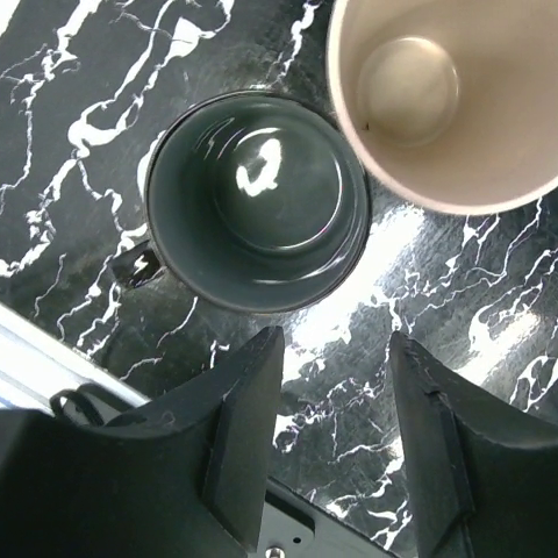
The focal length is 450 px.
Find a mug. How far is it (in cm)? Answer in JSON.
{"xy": [256, 194], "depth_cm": 26.2}
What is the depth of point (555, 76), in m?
0.15
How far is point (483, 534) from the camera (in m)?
0.07
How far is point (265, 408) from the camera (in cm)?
12.2
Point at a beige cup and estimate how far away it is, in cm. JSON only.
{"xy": [471, 104], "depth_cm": 22.9}
